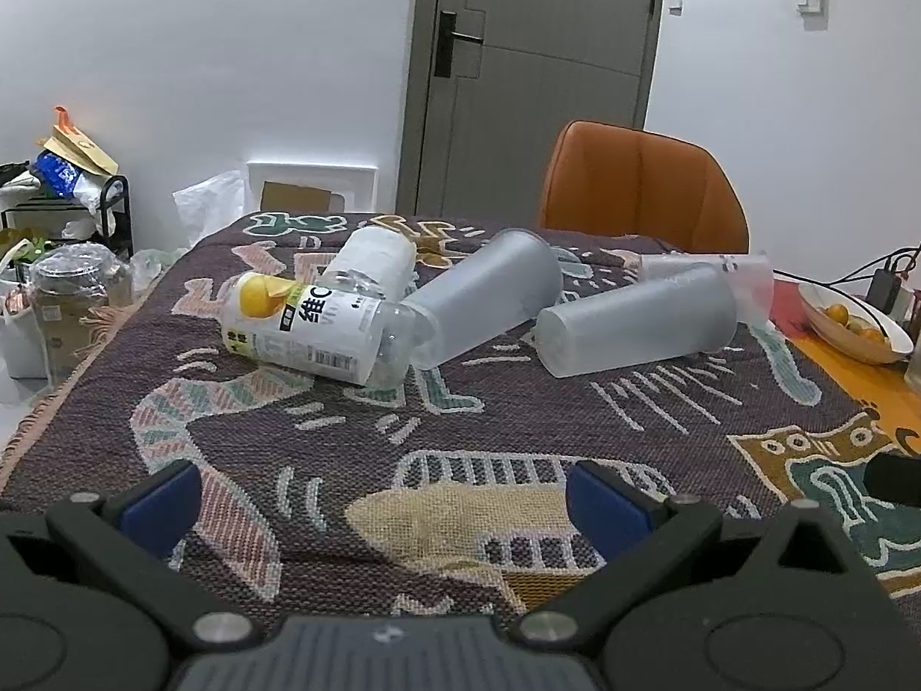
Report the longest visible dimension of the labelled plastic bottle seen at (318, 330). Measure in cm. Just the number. 13.4
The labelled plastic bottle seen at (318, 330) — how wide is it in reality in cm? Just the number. 5.9
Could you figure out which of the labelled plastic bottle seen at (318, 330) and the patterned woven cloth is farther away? labelled plastic bottle
